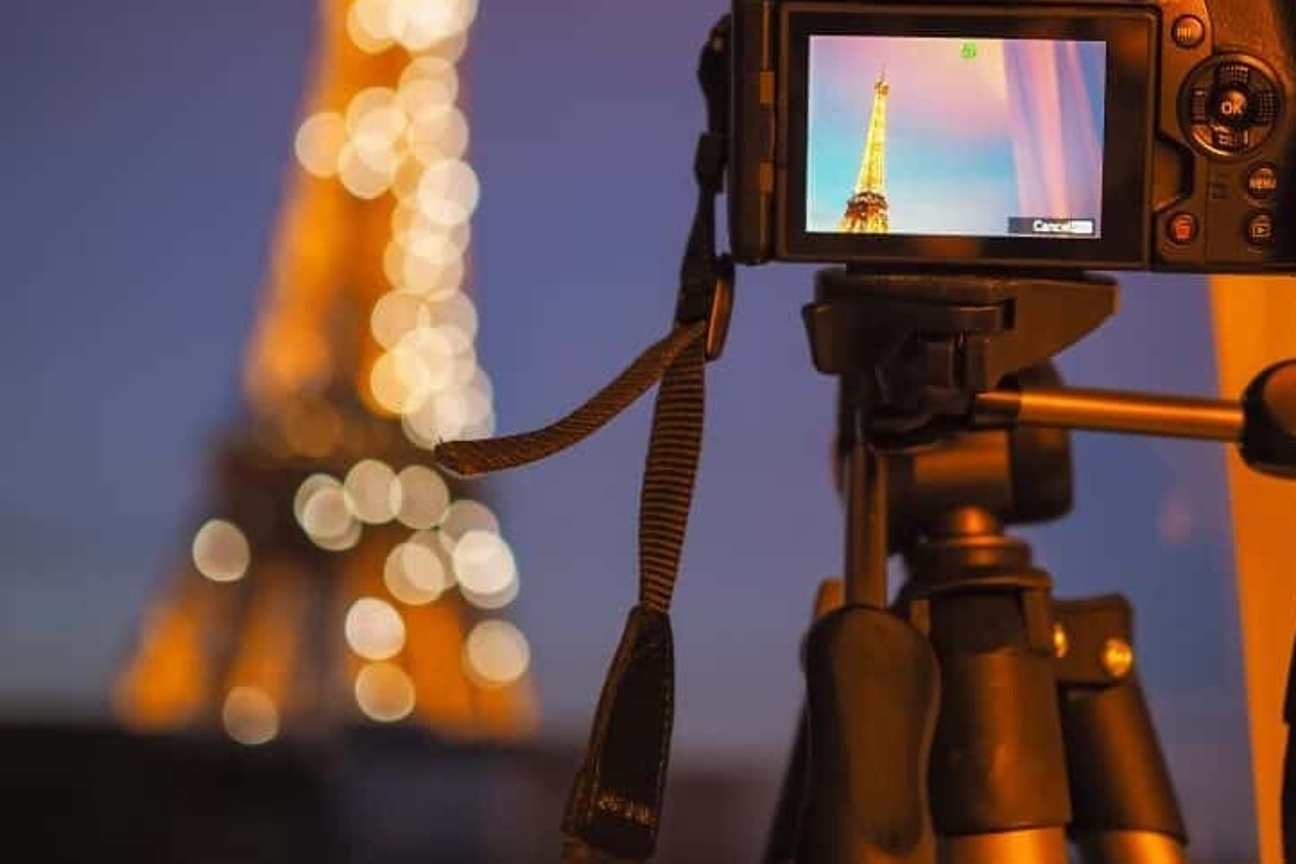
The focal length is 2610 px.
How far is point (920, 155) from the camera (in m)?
0.565
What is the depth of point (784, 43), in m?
0.564
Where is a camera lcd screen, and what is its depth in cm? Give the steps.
Pixel: (956, 135)
Edge pixels: (809, 131), (1103, 142)
Size in the image = sqrt((1103 - 809)^2 + (142 - 131)^2) = 294 px
Physical size ≈ 6.4 cm
Distance from the camera = focal length * physical size / size in the image = 2610 * 6.4 / 294 = 56.8 cm
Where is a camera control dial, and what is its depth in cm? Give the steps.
Pixel: (1230, 104)
Edge pixels: (1209, 151), (1248, 61)
Size in the image = sqrt((1248 - 1209)^2 + (151 - 61)^2) = 98 px
Physical size ≈ 2.1 cm
Distance from the camera = focal length * physical size / size in the image = 2610 * 2.1 / 98 = 55.9 cm
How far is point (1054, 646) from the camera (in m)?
0.615
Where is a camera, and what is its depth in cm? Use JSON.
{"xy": [1035, 81], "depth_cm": 56.4}
